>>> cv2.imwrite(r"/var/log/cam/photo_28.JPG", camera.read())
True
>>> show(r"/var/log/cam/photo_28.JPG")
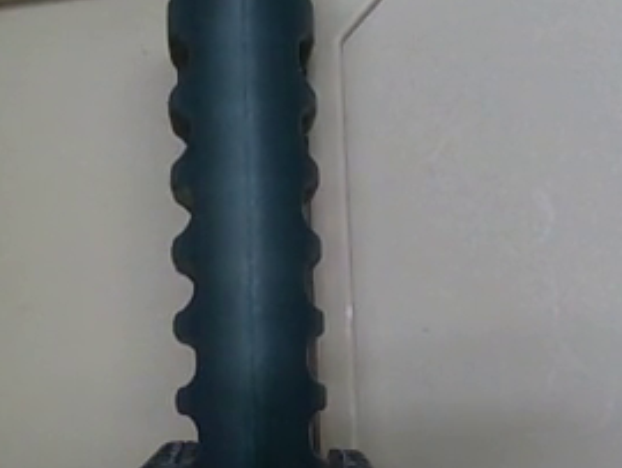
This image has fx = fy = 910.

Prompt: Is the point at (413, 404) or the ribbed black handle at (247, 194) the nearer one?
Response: ribbed black handle at (247, 194)

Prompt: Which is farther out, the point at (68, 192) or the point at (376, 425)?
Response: point at (68, 192)

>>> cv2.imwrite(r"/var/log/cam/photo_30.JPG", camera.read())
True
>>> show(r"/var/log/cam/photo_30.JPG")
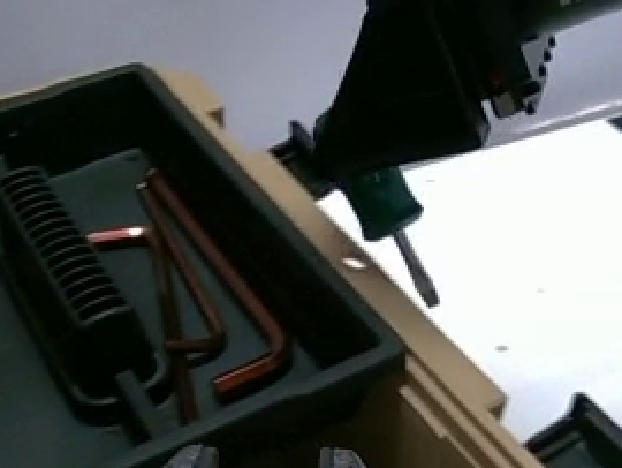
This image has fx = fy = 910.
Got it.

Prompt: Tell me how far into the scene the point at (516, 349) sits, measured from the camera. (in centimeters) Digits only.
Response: 63.0

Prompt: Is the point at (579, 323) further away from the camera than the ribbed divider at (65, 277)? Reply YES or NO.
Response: YES

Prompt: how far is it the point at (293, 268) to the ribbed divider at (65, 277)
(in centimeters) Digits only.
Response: 10.4

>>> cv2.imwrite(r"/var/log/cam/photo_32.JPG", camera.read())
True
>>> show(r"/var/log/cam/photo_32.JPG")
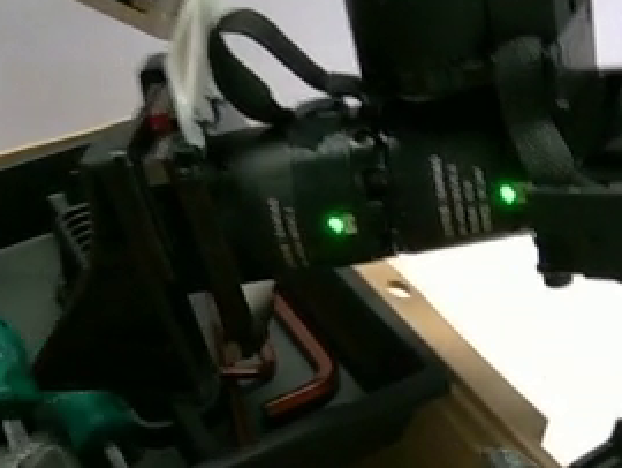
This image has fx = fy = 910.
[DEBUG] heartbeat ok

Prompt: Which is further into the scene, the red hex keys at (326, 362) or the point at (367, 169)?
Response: red hex keys at (326, 362)

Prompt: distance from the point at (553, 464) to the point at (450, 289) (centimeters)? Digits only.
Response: 36.9

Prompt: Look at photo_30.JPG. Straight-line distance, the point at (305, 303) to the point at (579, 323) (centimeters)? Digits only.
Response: 30.4

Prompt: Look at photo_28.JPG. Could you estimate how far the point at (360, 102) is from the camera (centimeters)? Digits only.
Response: 17.3

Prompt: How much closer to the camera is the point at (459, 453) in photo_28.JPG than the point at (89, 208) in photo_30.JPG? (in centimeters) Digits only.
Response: 36.1

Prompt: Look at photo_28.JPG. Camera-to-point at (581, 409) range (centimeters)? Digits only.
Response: 15.7

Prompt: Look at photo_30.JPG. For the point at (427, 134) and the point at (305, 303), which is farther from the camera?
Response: point at (305, 303)

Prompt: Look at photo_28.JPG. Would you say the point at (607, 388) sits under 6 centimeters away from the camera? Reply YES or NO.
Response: NO

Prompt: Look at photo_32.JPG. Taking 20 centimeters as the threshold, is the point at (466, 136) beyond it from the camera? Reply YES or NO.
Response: YES

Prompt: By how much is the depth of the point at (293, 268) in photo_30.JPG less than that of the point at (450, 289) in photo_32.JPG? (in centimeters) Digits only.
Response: 29.3

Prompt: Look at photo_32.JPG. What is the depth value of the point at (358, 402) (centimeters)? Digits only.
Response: 37.2

